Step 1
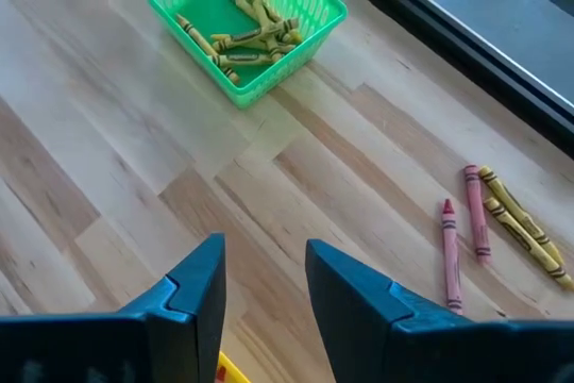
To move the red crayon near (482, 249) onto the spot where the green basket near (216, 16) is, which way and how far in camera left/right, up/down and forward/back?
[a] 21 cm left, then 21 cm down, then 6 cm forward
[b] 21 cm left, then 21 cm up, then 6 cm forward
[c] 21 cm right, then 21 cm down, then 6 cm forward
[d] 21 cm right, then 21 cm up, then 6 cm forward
[b] 21 cm left, then 21 cm up, then 6 cm forward
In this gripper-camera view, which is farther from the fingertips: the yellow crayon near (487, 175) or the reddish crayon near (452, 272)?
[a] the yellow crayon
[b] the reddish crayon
[a] the yellow crayon
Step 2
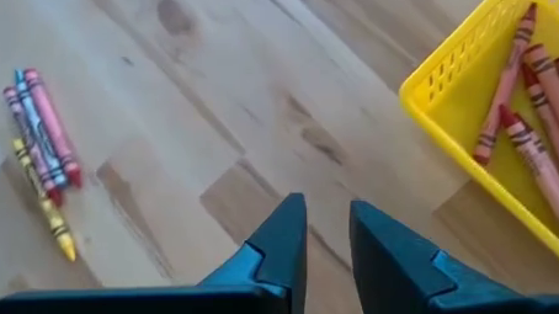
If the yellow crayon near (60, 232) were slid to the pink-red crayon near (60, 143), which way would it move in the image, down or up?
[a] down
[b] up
[b] up
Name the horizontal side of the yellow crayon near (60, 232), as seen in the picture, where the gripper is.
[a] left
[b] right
[b] right
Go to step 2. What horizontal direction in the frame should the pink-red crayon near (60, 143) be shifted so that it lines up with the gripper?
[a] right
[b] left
[a] right
